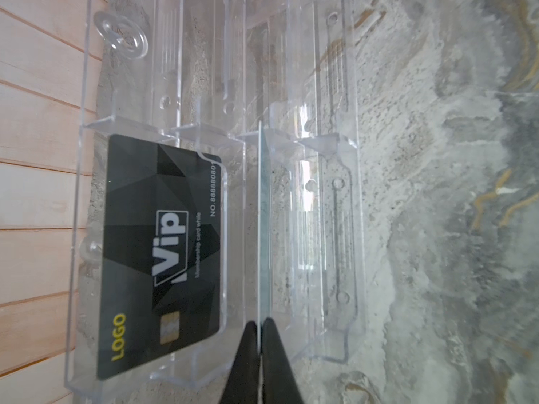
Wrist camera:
**Question:** Let's figure out how wide the black card at (161, 250) is. Answer in millimetres. A rough figure will do.
**Answer:** Around 56 millimeters.

**Question:** please estimate depth for the black card at (161, 250)
Answer in millimetres. A rough figure will do.
**Answer:** Around 112 millimeters.

